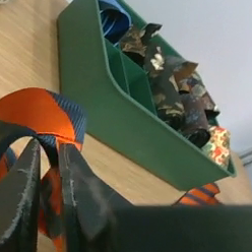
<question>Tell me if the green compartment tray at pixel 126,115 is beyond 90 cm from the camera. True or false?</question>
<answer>false</answer>
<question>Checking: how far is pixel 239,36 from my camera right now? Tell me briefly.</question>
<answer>It's roughly 79.6 cm from the lens.</answer>
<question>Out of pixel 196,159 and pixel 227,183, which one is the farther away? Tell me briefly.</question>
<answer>It would be pixel 227,183.</answer>
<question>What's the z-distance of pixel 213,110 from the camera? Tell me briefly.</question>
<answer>About 68.8 cm from the camera.</answer>
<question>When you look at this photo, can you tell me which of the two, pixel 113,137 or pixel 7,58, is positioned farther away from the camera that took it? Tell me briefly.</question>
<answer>That would be pixel 113,137.</answer>
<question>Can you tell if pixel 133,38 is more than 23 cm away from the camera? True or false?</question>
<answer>true</answer>
